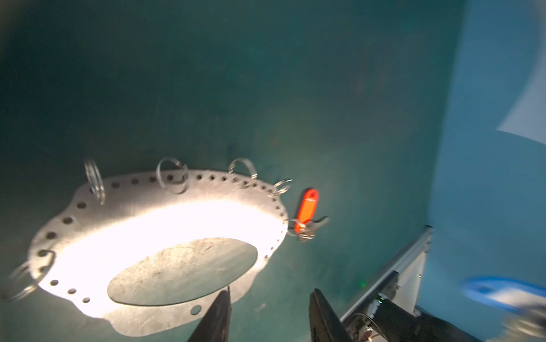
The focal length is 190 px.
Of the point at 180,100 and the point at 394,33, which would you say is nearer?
the point at 180,100

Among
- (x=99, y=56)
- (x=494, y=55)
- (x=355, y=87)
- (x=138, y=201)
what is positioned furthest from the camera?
(x=494, y=55)

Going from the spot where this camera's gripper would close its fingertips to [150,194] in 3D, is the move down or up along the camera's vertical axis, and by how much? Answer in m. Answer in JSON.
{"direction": "up", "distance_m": 0.048}

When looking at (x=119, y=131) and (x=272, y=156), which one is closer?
(x=119, y=131)

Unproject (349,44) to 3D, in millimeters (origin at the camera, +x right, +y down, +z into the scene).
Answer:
(84, -142, 201)

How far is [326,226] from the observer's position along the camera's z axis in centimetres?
24.6

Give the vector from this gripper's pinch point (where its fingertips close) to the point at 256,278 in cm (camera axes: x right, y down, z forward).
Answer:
(-1.2, 3.2, 10.0)

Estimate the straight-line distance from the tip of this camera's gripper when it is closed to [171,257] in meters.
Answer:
0.09

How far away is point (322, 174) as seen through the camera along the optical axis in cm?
22.0

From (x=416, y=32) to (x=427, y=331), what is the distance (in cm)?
42.7

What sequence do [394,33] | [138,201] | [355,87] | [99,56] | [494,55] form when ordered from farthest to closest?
[494,55] → [394,33] → [355,87] → [138,201] → [99,56]

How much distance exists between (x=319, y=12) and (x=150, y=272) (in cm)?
24.1

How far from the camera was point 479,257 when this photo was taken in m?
0.46

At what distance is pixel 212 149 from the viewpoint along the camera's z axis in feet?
0.47

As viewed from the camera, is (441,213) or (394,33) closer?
(394,33)

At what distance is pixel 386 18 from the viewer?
0.23m

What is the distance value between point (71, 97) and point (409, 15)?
368 millimetres

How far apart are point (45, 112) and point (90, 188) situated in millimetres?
38

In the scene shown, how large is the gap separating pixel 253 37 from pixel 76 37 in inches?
4.00

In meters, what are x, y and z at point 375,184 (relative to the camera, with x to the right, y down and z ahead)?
(0.167, -0.007, 0.299)

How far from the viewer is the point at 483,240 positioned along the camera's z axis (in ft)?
1.47

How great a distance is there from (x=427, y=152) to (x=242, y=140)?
0.43 m

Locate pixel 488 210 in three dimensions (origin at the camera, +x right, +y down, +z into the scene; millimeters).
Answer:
(490, 42, 425)

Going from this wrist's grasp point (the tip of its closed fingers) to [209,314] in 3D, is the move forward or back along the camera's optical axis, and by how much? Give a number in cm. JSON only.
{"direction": "back", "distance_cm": 1.7}

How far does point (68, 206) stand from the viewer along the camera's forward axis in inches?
4.06

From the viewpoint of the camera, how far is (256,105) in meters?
0.15

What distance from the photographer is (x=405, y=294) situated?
0.52 metres
